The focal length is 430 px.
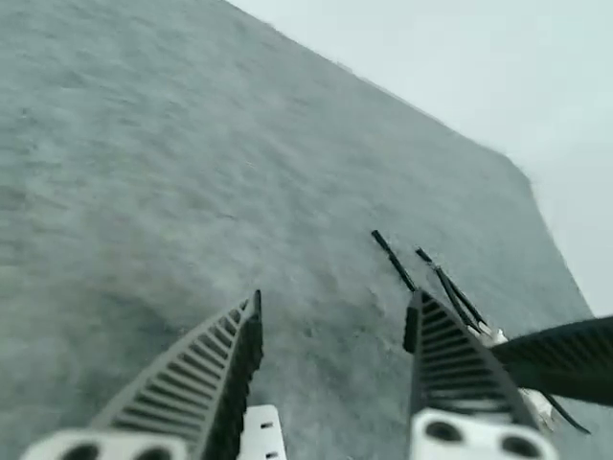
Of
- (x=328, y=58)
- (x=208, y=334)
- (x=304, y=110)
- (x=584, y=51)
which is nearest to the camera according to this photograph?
(x=208, y=334)

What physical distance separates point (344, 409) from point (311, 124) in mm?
240

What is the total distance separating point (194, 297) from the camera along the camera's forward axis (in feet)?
0.72

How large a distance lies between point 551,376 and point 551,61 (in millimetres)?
530

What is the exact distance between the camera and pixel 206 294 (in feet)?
0.74

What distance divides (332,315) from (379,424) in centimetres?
6.8

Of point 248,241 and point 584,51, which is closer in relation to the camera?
point 248,241

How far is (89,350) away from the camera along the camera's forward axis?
0.18 m

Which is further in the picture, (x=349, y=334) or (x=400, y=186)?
(x=400, y=186)

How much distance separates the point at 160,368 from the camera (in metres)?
0.09

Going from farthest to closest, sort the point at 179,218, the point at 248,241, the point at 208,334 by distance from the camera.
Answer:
the point at 248,241 > the point at 179,218 > the point at 208,334

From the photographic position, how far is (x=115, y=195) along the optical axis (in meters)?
0.22

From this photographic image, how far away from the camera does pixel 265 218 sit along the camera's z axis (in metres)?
0.28

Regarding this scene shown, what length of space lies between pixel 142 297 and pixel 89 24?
0.19 meters

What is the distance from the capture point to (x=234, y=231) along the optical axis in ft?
0.85

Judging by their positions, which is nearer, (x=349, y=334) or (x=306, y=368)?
(x=306, y=368)

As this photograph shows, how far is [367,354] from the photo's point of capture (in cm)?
27.6

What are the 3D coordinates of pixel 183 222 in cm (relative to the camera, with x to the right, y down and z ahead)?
(-6.7, -0.5, 24.1)

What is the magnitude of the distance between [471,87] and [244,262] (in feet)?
1.42

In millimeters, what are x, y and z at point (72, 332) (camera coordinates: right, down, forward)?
(-95, 41, 177)

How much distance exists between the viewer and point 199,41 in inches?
13.43

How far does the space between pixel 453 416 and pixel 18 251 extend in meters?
0.18

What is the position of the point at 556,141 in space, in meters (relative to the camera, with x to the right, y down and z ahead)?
(0.390, -0.139, 0.672)
